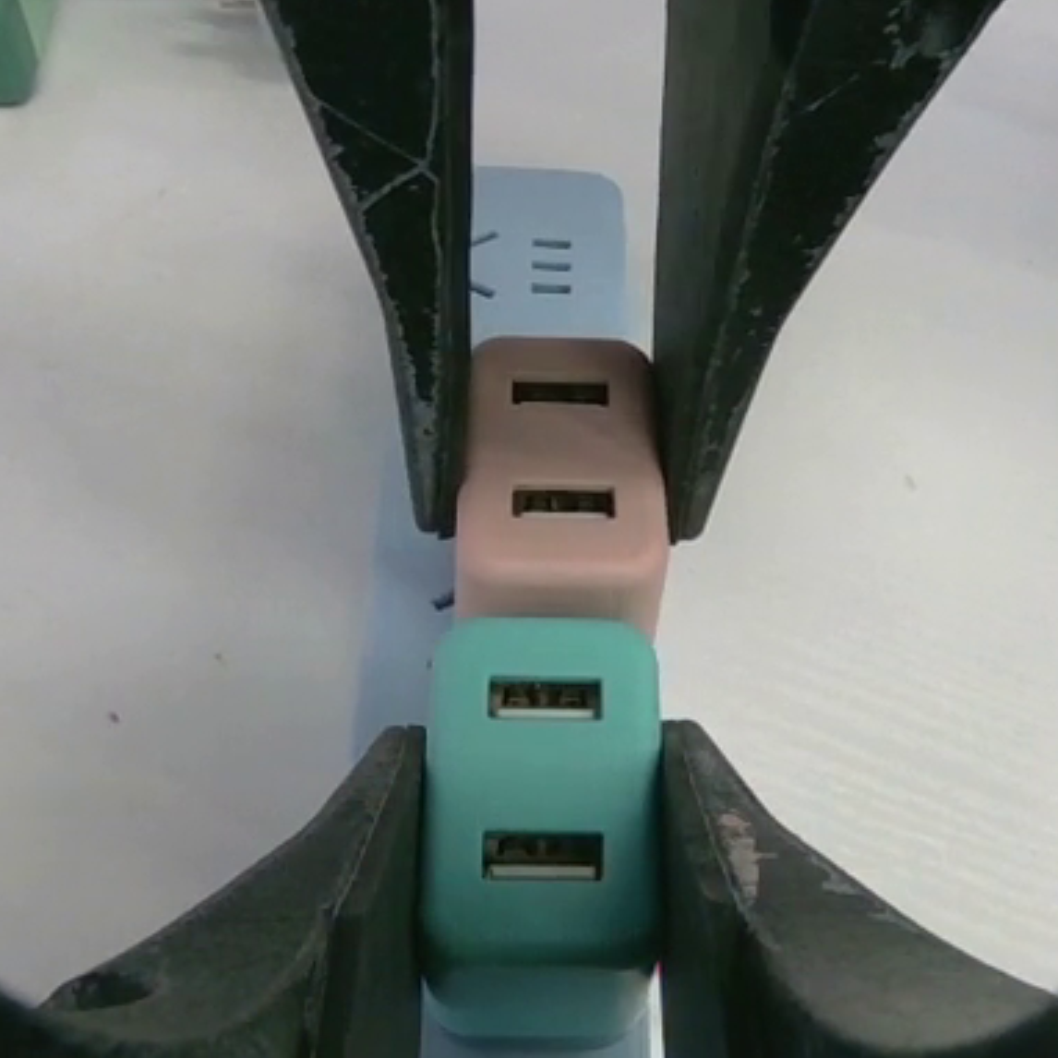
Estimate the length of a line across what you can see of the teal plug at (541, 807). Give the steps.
Physical size ~ 4.8 cm
Edges: (538, 1042), (544, 619)
Apparent size = sqrt((544 - 538)**2 + (1042 - 619)**2) = 423 px
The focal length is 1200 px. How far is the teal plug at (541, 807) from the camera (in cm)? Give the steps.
Depth = focal length * physical size / apparent size = 1200 * 4.8 / 423 = 13.6 cm
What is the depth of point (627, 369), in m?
0.156
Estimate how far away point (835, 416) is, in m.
0.258
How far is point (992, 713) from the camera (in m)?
0.221
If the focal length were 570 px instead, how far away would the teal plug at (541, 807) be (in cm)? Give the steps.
Depth = focal length * physical size / apparent size = 570 * 4.8 / 423 = 6.5 cm
